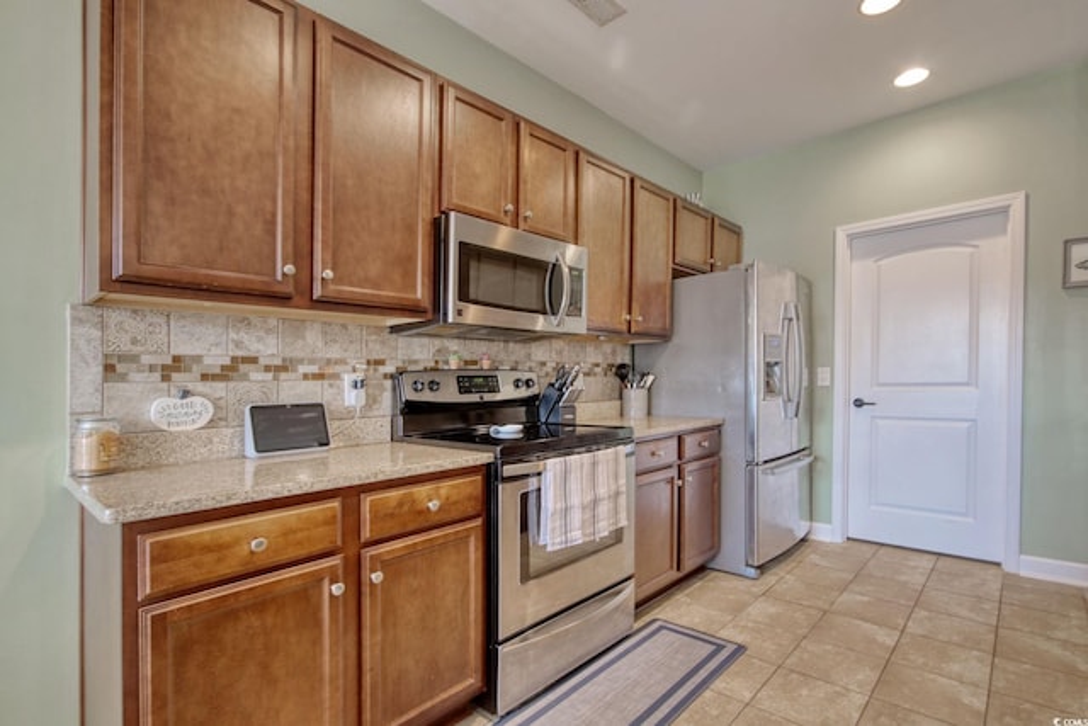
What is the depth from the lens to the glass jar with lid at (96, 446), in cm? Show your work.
Edge pixels: (95, 416), (95, 476)
Physical span across the line of sight ≈ 16.2 cm
Span in the image = 476 − 416 = 60 px
Focal length ≈ 520 px
Depth = focal length × physical span / span in the image = 520 × 16.2 / 60 = 140.4 cm
